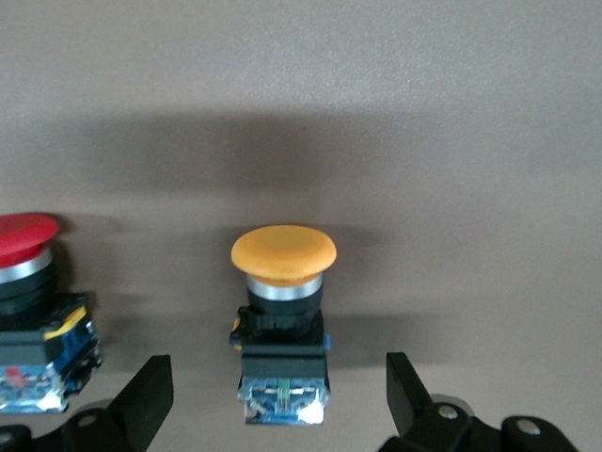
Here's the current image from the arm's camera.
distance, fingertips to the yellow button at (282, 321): 1.4 in
